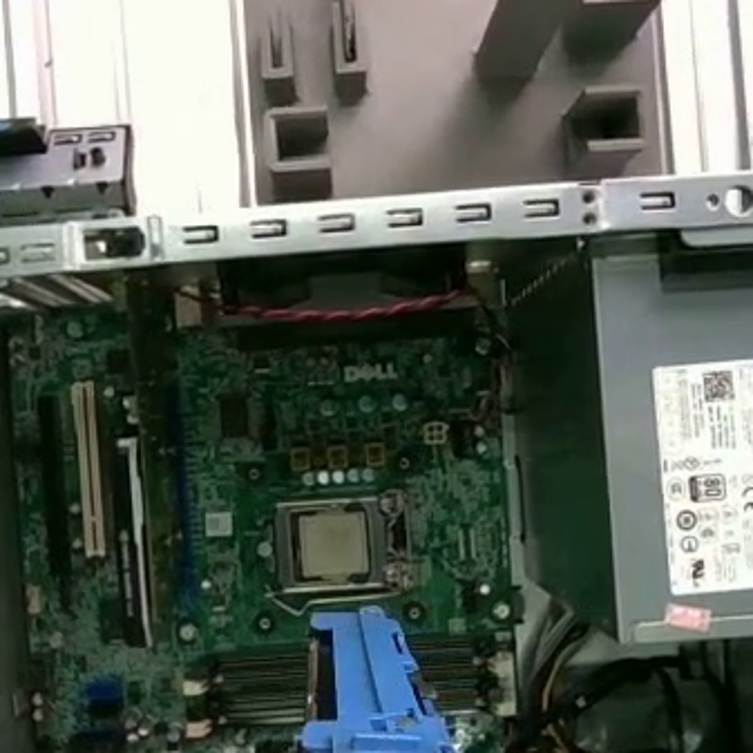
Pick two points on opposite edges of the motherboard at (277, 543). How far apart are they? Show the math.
Physical size ~ 24.2 cm
Edge pixels: (23, 562), (509, 527)
Size in pixels = sqrt((509 - 23)**2 + (562 - 527)**2) = 487 px
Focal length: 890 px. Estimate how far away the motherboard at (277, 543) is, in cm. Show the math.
Depth = focal length * physical size / size in pixels = 890 * 24.2 / 487 = 44.2 cm
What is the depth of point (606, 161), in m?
0.42
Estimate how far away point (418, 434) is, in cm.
43.8
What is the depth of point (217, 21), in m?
0.46
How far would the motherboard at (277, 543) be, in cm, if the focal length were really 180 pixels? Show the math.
Depth = focal length * physical size / size in pixels = 180 * 24.2 / 487 = 8.9 cm
